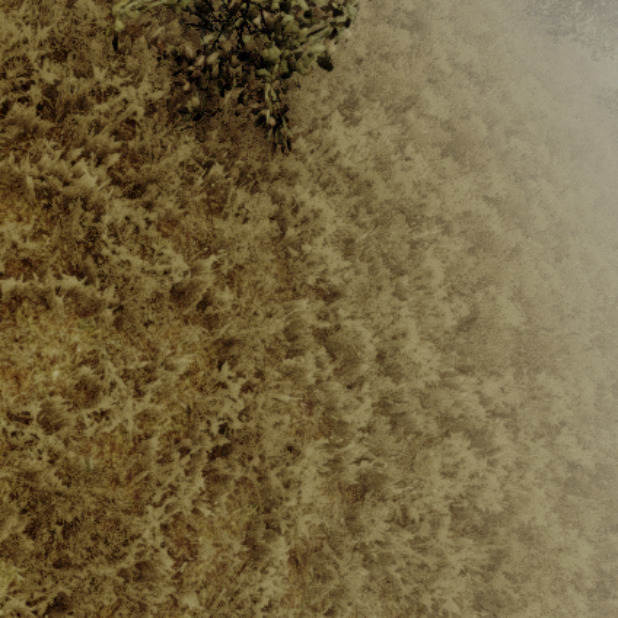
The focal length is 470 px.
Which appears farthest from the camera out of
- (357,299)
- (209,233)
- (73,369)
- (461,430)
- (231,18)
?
(461,430)

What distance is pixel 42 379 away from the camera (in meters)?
3.07

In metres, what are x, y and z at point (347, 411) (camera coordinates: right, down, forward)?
(0.34, 0.95, 4.63)

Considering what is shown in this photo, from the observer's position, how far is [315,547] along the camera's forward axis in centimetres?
424

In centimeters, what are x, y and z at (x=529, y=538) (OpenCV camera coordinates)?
(258, 268, 615)

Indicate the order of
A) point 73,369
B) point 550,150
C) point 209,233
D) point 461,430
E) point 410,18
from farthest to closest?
1. point 550,150
2. point 410,18
3. point 461,430
4. point 209,233
5. point 73,369

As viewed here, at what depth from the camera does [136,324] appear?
335 centimetres

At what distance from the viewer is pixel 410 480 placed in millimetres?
4669

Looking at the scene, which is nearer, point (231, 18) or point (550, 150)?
point (231, 18)

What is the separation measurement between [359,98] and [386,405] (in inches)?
168

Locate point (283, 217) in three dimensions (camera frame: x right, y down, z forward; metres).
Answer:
(-0.29, -0.99, 4.89)

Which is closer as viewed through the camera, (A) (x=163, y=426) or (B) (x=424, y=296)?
(A) (x=163, y=426)

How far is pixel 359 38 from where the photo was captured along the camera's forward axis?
7.01 metres

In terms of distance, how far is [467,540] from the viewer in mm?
5066

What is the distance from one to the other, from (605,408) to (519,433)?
2.86m

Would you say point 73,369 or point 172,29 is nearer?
point 73,369

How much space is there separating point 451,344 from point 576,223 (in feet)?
22.0

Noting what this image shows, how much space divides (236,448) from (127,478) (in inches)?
32.0

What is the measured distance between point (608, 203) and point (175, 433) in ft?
46.1

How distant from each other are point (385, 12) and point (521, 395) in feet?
22.0

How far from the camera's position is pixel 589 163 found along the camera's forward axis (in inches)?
548

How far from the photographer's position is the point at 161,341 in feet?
12.1

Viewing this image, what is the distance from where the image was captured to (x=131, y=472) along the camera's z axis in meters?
3.34
